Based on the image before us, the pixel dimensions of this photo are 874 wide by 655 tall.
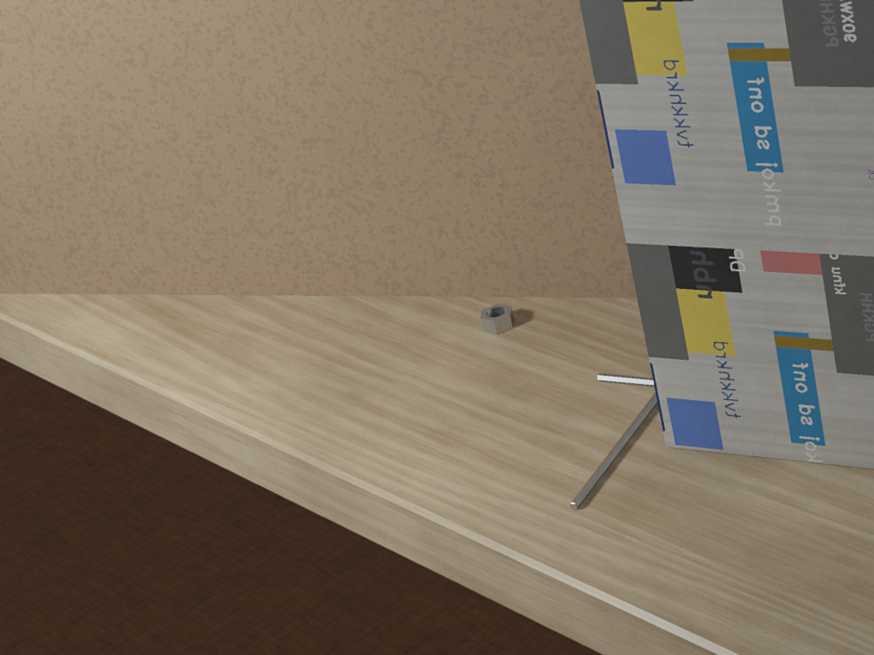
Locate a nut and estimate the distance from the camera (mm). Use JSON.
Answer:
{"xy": [497, 319], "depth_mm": 903}

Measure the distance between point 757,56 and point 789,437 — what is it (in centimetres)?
14.9

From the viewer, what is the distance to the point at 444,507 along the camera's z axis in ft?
2.621

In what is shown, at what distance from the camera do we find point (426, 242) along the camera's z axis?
934 millimetres

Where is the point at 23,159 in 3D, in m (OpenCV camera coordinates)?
(-0.191, -0.078, 0.998)

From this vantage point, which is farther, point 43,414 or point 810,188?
point 43,414

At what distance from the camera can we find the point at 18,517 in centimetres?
262.0

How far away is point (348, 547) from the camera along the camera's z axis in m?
2.408

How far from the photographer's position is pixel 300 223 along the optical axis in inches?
37.61

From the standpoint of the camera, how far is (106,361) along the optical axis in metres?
0.962

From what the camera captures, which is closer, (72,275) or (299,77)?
(299,77)

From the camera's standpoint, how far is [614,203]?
2.910 feet

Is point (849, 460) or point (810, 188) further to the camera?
point (849, 460)

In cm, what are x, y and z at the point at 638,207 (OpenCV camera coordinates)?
(7.0, -4.2, 75.0)

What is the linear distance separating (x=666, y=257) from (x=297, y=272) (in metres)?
0.258

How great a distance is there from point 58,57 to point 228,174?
92 millimetres

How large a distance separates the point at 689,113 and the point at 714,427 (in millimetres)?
127

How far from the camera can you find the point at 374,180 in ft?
3.043
